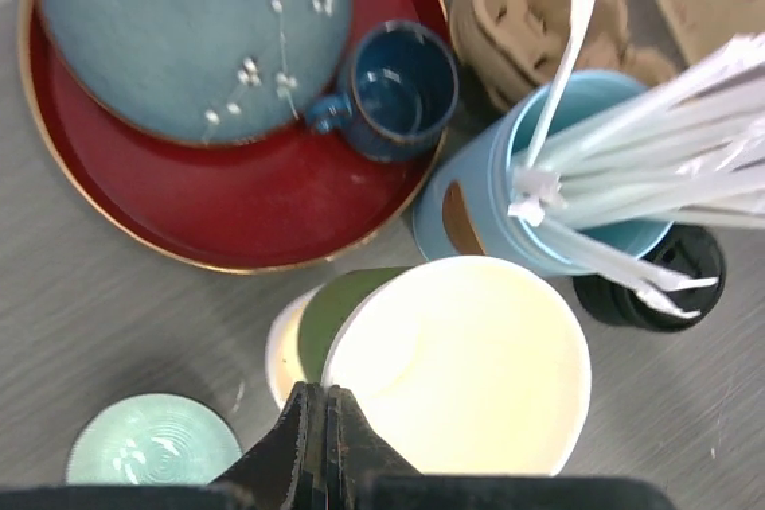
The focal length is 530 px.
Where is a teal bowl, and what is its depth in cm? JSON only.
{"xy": [156, 440], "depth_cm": 37.7}
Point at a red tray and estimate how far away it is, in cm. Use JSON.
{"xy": [285, 201], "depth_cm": 39.7}
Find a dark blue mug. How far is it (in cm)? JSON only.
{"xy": [393, 106], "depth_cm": 39.9}
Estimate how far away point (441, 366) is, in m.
0.216
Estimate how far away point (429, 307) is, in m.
0.211
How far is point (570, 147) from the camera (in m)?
0.297
